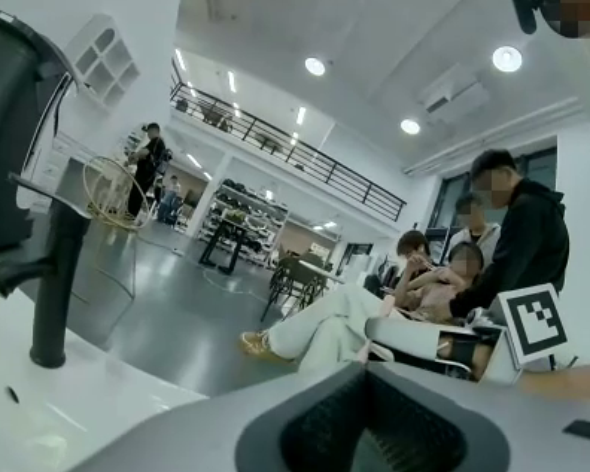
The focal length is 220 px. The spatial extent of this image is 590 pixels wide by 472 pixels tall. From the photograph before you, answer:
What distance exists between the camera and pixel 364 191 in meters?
6.145

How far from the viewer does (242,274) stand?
392.2 centimetres

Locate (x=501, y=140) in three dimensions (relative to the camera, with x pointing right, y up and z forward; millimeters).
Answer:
(4205, 2177, 3262)

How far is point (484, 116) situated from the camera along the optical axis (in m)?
3.518

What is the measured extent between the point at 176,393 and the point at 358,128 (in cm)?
719.7

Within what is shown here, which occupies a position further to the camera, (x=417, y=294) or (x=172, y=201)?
(x=172, y=201)

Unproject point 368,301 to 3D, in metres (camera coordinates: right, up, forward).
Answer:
(0.276, -0.256, 0.811)

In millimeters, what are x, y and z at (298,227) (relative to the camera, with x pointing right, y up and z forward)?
(113, 295, 7482)

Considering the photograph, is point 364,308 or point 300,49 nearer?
point 364,308

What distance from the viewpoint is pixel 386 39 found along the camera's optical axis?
371.6 cm

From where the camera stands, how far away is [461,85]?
10.306 feet

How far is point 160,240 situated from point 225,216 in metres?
1.175

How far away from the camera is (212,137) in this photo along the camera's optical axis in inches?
213.29

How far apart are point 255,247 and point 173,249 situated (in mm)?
2641

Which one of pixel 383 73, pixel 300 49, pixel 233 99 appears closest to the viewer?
pixel 383 73

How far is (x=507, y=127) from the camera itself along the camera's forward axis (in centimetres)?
291.9

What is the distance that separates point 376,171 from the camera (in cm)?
627.7

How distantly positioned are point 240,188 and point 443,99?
499.5cm

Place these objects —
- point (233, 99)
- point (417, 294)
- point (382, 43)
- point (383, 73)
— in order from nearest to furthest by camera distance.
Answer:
1. point (417, 294)
2. point (382, 43)
3. point (383, 73)
4. point (233, 99)

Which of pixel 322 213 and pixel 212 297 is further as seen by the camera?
pixel 322 213

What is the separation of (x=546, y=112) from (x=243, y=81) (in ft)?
24.803

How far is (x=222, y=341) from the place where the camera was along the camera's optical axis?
1.388 metres

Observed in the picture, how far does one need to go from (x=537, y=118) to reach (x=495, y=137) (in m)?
1.045
